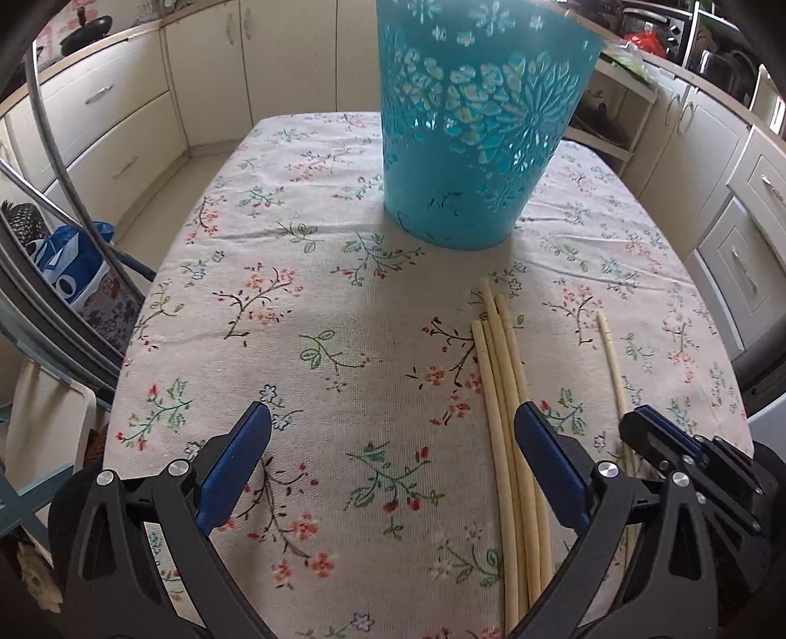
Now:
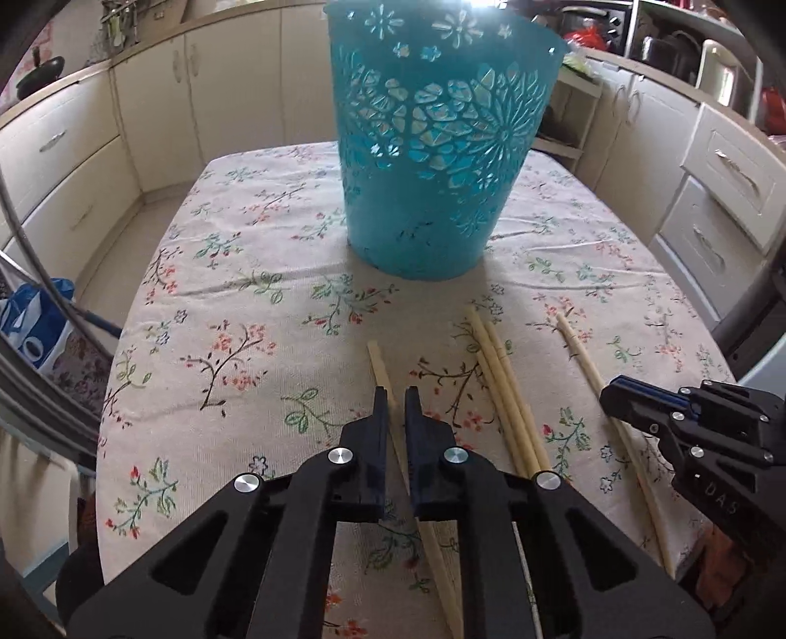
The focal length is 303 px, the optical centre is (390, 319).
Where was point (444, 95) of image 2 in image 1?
[477, 77]
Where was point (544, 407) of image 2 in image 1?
[545, 383]
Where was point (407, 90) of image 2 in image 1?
[443, 70]
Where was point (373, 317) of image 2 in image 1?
[396, 275]
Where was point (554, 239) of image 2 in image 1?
[585, 230]
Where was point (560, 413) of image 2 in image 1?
[560, 393]
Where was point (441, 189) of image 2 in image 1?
[470, 163]
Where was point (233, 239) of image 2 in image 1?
[276, 192]
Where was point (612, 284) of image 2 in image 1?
[636, 283]
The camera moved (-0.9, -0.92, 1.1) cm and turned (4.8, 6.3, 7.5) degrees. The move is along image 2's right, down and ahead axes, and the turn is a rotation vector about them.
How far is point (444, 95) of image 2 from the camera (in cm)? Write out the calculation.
Same point in image 1: (477, 77)
Lens distortion: too large to triangulate
Depth ≈ 9.6 cm
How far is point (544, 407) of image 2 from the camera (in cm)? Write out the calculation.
Same point in image 1: (545, 383)
Lens distortion: too large to triangulate
Depth ≈ 13.9 cm
